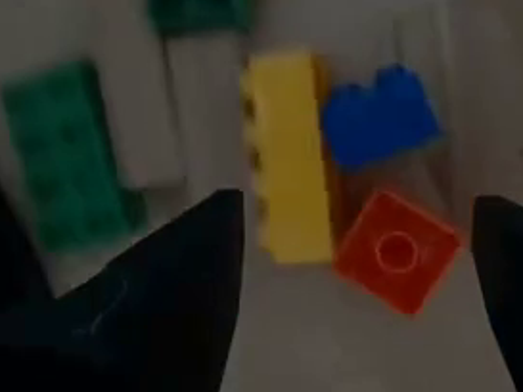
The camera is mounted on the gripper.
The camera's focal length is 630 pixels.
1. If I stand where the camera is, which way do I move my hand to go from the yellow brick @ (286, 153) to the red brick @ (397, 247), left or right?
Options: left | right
right
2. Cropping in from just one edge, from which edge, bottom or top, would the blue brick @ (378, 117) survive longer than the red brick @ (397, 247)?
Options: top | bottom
bottom
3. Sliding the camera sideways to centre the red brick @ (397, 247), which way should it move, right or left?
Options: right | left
right
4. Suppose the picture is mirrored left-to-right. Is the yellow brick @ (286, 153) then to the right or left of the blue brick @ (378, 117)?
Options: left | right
right
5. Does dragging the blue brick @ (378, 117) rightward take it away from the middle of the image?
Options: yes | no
yes
